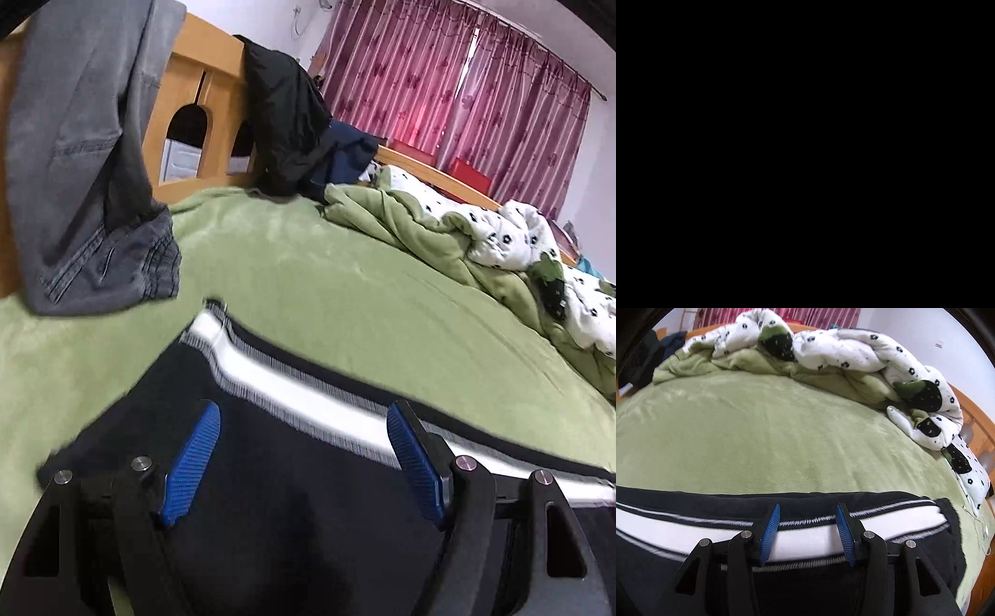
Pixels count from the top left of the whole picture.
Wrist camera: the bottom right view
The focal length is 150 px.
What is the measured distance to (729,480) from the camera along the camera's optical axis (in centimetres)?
15.4

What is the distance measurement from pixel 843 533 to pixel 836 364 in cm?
44.6

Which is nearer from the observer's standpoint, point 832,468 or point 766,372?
point 832,468

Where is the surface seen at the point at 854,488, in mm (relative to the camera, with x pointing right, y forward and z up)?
(64, 191, -26)

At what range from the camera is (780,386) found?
37.4cm

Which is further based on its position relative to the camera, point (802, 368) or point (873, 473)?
point (802, 368)

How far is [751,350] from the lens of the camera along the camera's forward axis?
0.382 metres

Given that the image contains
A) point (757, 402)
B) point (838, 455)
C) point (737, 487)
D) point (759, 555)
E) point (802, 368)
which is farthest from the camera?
point (802, 368)

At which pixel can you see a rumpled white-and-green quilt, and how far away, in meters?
[829, 360], 0.338 meters

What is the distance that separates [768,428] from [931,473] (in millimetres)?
404

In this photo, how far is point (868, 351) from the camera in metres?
0.311

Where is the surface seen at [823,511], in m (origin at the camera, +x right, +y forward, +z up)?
(0.013, 0.124, -0.037)

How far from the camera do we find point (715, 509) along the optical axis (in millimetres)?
114

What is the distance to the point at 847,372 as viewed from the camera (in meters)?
0.402

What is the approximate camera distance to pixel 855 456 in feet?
0.782

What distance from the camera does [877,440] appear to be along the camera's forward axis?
0.300 m

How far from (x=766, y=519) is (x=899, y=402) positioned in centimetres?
55.9

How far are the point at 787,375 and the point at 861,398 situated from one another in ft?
0.916

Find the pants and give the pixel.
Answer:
(675, 525)
